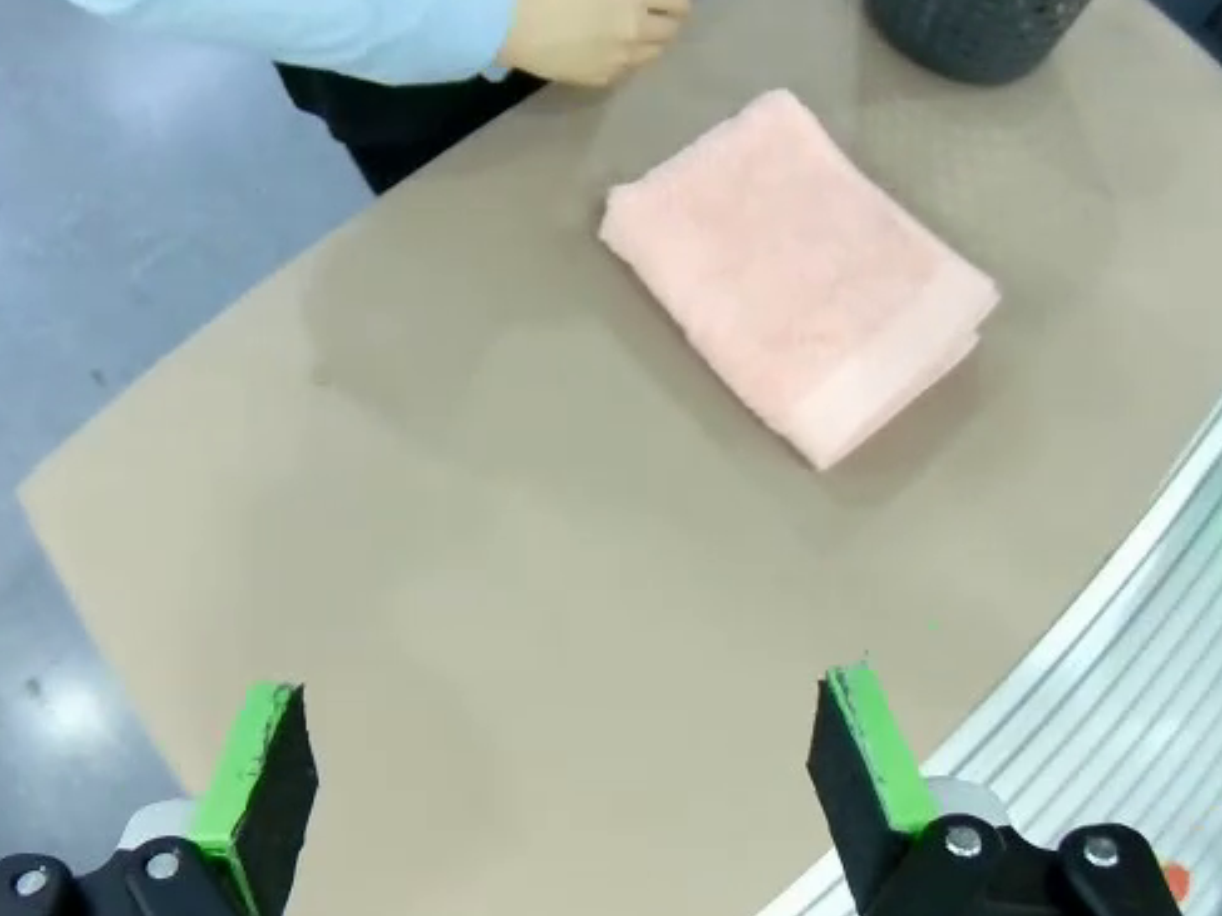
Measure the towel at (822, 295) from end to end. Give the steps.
Real size ≈ 24.4 cm
Edge pixels: (681, 154), (919, 392)
Apparent size = √((919 - 681)² + (392 - 154)²) = 337 px
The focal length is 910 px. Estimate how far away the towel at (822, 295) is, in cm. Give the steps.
Depth = focal length · real size / apparent size = 910 · 24.4 / 337 = 65.9 cm
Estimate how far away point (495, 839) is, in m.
0.559
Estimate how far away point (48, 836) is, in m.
1.378
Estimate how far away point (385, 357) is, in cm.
67.1
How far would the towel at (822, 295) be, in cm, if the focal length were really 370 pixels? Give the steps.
Depth = focal length · real size / apparent size = 370 · 24.4 / 337 = 26.8 cm
